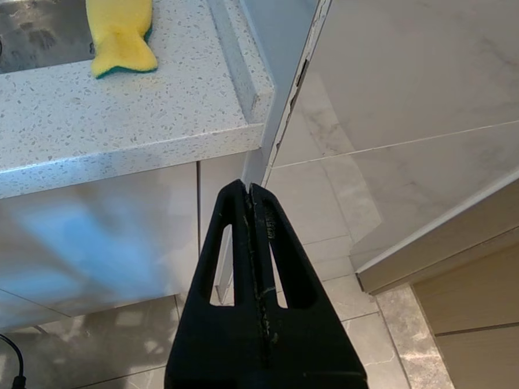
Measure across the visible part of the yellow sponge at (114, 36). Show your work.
Physical span: about 4.8 cm
Edges: (92, 39), (147, 34)
Span in the image = sqrt((147 - 92)^2 + (39 - 34)^2) = 55 px
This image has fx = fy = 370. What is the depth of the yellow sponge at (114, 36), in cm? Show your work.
Depth = focal length * physical span / span in the image = 370 * 4.8 / 55 = 32.3 cm
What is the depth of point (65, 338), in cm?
99.4
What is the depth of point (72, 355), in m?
0.981
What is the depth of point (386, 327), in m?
0.929
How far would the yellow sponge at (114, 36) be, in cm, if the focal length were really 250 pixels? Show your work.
Depth = focal length * physical span / span in the image = 250 * 4.8 / 55 = 21.8 cm
